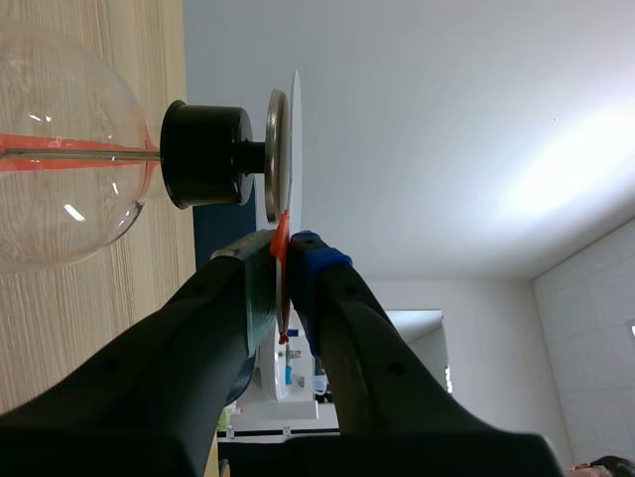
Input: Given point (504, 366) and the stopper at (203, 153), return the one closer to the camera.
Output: stopper at (203, 153)
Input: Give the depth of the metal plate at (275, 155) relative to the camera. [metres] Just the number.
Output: 0.121
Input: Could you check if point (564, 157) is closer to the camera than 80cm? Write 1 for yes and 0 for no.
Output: 0
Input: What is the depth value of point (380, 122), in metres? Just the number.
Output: 1.305
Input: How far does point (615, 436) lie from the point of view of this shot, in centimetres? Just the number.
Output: 195.2
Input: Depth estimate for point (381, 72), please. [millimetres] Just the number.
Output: 1113
